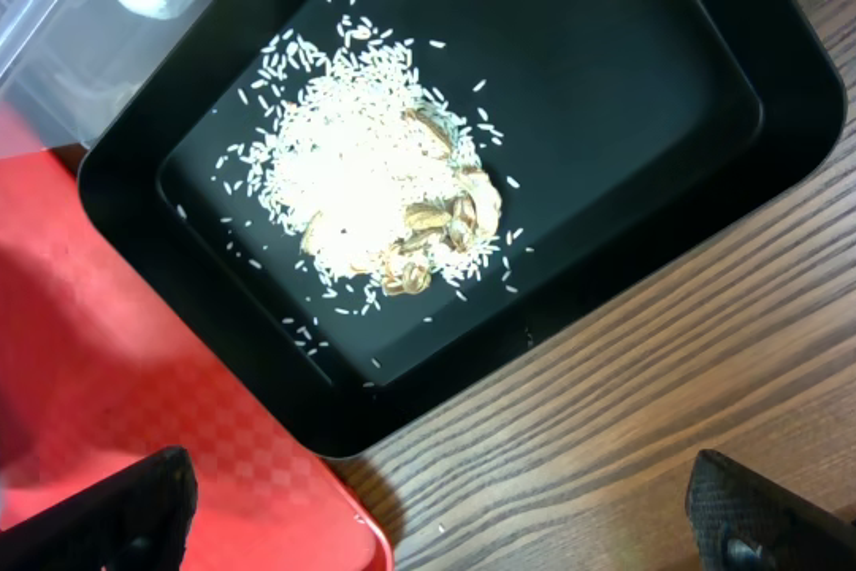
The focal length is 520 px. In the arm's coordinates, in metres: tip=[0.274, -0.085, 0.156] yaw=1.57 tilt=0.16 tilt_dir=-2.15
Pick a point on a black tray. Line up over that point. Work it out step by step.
Black tray: at (699, 95)
Where the gripper would land: (488, 245)
Offset right in the picture ≈ 0.086 m
Offset up in the picture ≈ 0.068 m
Picture right, in the arm's axes = (cos(yaw), sin(yaw)) = (cos(1.57), sin(1.57)) = (0.001, 1.000)
Picture up, in the arm's axes = (-sin(yaw), cos(yaw)) = (-1.000, 0.001)
Move = offset right * picture right + offset up * picture up = 0.086 * (0.001, 1.000) + 0.068 * (-1.000, 0.001) = (-0.068, 0.086) m
New position = tip + move = (0.274, -0.085) + (-0.068, 0.086) = (0.206, 0.001) m
Distance to move = sqrt((-0.068)^2 + 0.086^2) = 0.110 m
Lined up before moving (within 0.02 m)? 0.110 >= 0.02, so no
